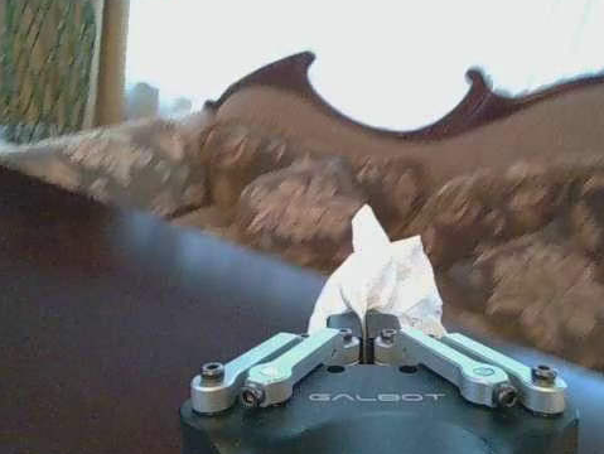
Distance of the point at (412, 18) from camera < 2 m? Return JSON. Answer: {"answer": true}
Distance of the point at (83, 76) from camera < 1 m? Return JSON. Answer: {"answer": false}
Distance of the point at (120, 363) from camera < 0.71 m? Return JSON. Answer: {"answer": true}
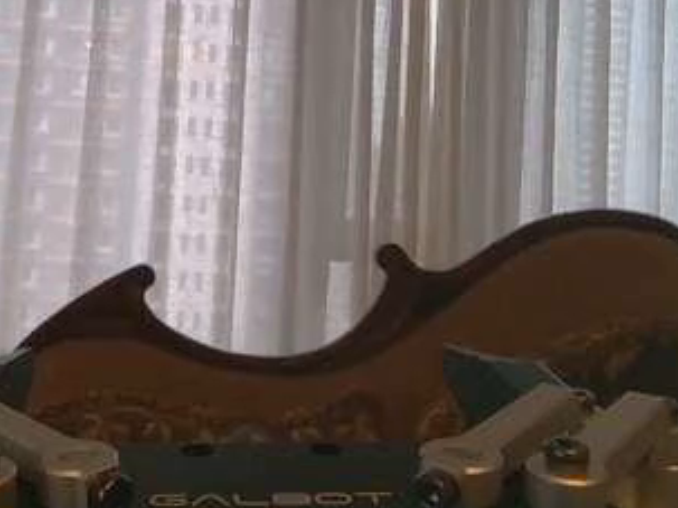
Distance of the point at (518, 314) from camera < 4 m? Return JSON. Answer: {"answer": true}
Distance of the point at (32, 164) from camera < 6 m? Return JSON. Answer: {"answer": true}
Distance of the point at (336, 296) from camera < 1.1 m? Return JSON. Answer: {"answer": false}
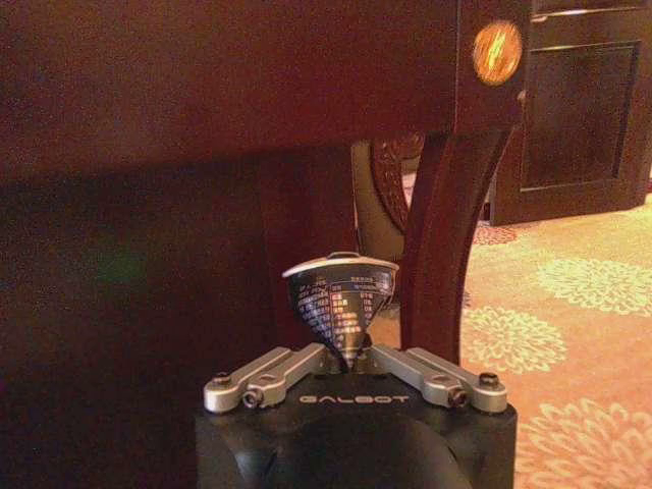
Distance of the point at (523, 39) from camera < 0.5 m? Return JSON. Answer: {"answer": true}
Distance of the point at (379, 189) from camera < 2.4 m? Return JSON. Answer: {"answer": true}
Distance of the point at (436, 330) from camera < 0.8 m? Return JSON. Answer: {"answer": true}
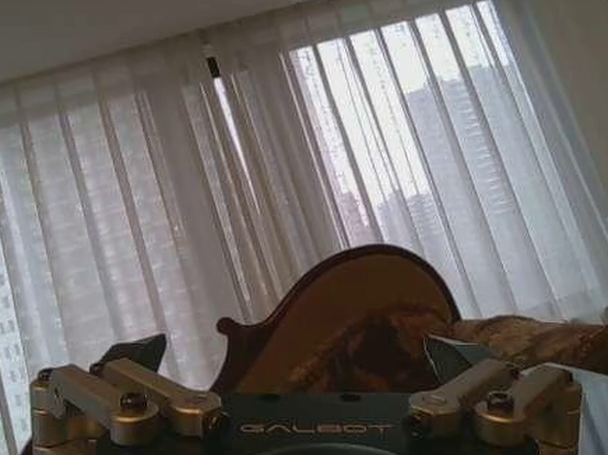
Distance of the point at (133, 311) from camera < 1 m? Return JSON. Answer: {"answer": false}
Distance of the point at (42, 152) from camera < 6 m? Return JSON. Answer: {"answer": true}
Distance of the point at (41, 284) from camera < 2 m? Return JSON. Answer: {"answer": false}
